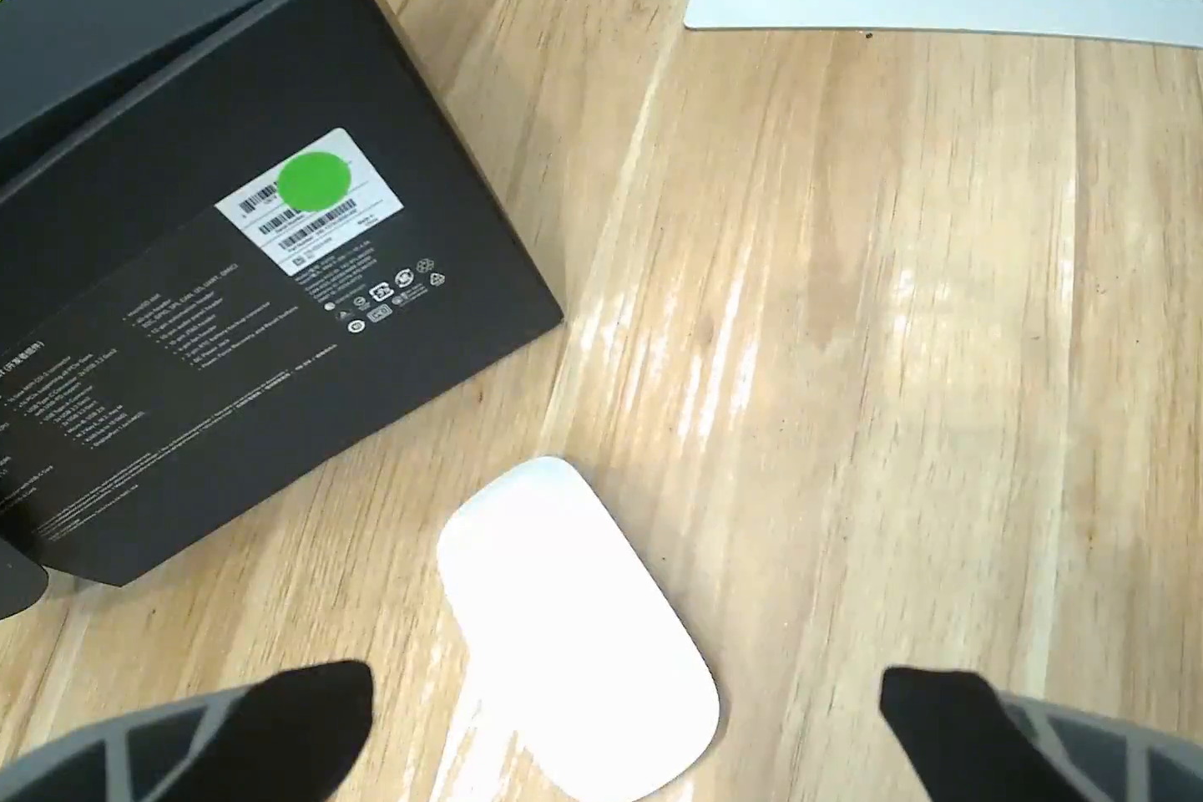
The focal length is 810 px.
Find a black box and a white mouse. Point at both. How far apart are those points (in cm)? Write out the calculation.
Black box: pixel (108, 214), depth ≈ 18.0 cm
White mouse: pixel (583, 652), depth ≈ 24.7 cm
Offset across the image ≈ 16.0 cm
Depth offset = 24.7 - 18.0 = 6.7 cm
Straight-line distance = √(offset across the image² + depth offset²) = √(16.0² + 6.7²) = 17.3 cm
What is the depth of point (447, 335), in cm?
27.2
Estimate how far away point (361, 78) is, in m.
0.187
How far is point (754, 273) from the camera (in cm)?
29.0
